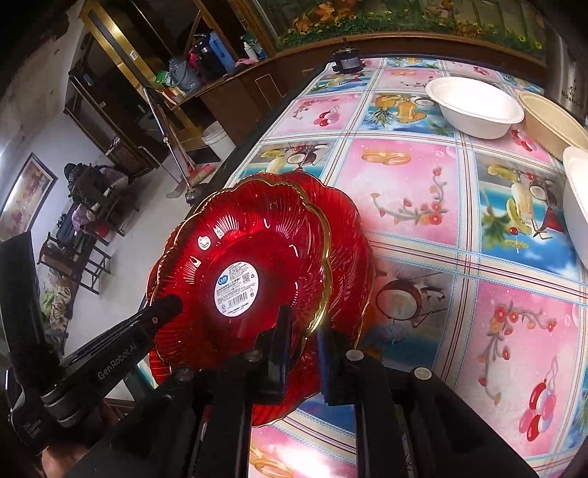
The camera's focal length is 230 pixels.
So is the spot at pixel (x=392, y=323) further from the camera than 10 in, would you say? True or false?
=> false
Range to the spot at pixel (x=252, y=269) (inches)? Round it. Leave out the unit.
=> 6
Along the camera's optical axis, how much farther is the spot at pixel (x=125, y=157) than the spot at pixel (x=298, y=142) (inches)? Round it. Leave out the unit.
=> 94
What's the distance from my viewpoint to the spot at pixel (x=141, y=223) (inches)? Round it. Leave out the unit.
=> 84
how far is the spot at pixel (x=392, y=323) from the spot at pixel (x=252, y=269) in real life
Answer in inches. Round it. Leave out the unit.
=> 4
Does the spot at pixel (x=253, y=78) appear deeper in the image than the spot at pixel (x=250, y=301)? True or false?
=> true
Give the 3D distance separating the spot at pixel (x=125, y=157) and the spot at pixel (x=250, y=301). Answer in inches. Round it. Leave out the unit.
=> 164
